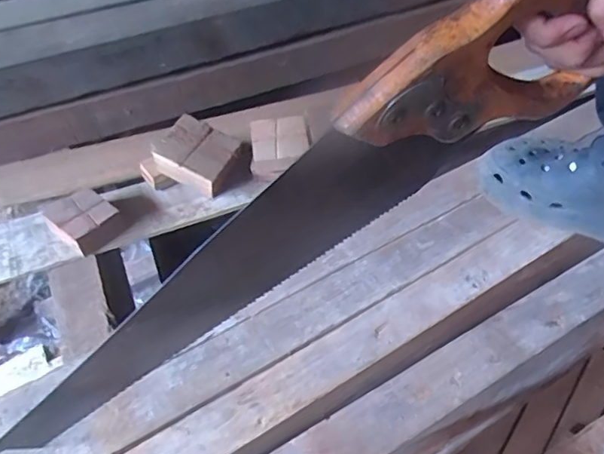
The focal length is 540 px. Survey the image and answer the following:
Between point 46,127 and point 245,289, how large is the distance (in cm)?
69.0

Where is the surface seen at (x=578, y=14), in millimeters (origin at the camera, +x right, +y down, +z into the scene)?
(144, -111, 260)

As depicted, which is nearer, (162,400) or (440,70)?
(440,70)

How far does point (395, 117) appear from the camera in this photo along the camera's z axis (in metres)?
0.279

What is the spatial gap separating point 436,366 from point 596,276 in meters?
0.198

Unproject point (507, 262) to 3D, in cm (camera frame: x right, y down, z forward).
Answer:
(21.4, 3.6, 53.5)

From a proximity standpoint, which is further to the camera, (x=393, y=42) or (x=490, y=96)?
(x=393, y=42)

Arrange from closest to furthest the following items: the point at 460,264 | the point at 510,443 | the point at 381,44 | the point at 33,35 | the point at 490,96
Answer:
the point at 490,96 → the point at 460,264 → the point at 510,443 → the point at 33,35 → the point at 381,44

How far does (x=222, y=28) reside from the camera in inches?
37.22

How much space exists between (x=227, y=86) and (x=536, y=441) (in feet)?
2.574

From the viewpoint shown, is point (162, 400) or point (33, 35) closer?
point (162, 400)

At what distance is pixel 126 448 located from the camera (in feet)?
1.513

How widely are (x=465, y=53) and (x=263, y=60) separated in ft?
2.604

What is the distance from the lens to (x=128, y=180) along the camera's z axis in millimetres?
907

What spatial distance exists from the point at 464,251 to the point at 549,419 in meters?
0.397

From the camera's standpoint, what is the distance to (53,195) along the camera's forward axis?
0.895 meters

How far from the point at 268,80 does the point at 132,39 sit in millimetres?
248

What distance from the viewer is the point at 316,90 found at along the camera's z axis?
1.074 meters

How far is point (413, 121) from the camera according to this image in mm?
288

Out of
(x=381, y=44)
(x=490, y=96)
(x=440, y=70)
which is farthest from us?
(x=381, y=44)

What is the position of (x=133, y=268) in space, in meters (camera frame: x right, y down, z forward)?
(-0.315, 0.077, 1.093)

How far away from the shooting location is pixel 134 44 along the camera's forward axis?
2.946 feet

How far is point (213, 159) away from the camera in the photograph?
820mm
